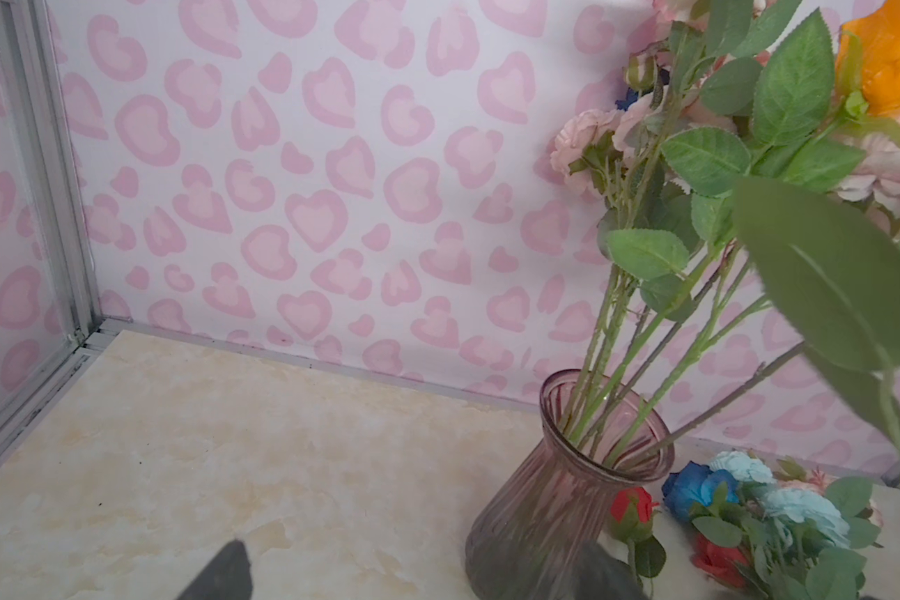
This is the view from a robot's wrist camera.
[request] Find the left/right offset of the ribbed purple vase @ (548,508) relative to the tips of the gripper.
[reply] 111 mm right
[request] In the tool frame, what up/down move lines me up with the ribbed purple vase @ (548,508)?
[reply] 205 mm down
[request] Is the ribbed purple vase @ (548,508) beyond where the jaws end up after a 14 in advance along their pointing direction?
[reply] no
